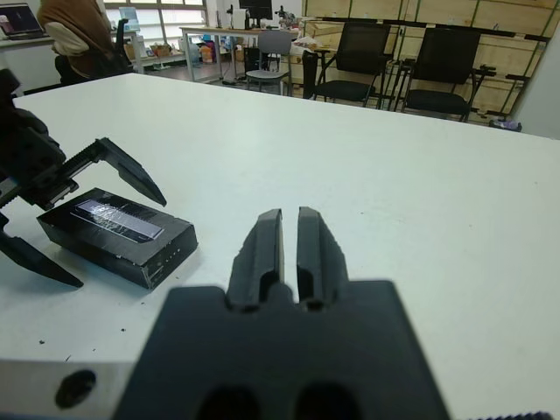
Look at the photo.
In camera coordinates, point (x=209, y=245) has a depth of 9in.
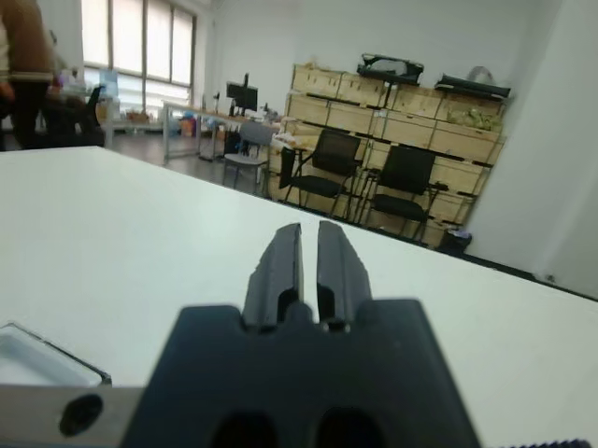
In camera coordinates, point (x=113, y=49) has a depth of 151in.
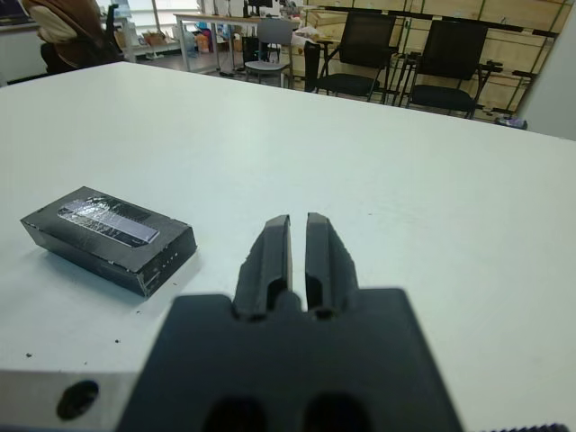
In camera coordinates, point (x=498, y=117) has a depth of 89in.
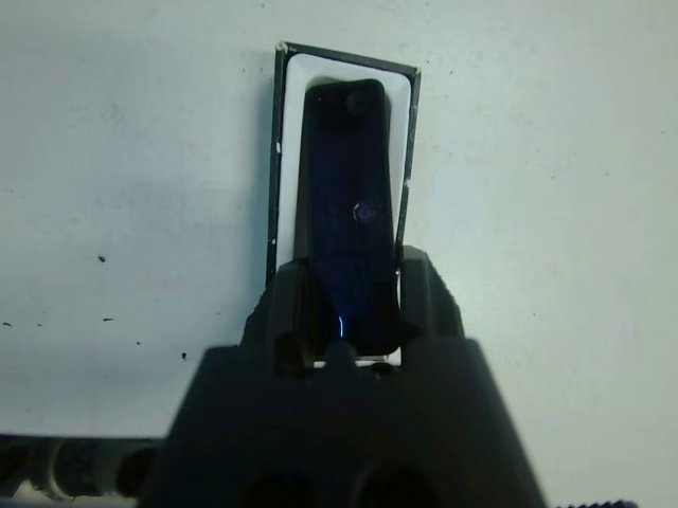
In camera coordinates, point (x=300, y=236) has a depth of 4in.
